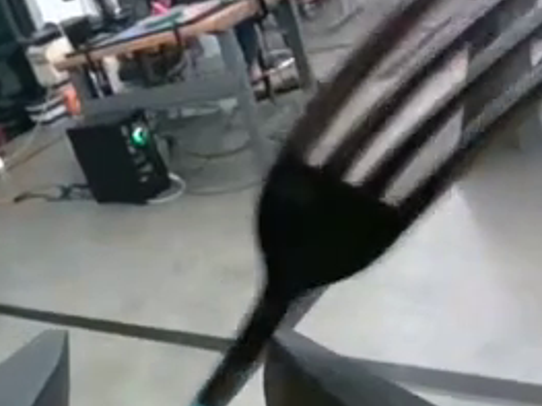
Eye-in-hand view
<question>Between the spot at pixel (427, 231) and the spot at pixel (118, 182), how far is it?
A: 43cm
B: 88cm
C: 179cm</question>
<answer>C</answer>
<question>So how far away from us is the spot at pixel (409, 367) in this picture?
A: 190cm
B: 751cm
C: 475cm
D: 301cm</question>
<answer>A</answer>
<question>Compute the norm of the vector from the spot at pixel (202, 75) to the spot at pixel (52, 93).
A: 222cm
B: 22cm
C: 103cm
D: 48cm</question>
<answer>A</answer>
